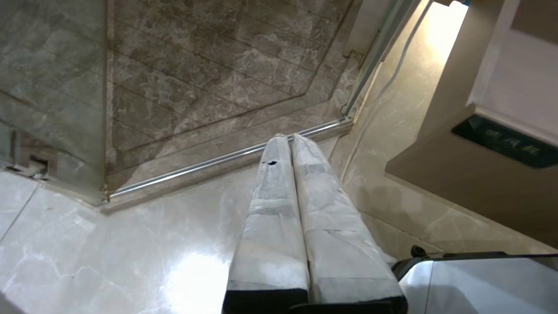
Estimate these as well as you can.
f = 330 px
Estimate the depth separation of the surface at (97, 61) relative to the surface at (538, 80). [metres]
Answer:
About 0.175 m
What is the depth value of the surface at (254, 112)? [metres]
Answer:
About 0.787 m
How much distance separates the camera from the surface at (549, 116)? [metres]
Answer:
About 0.551 m
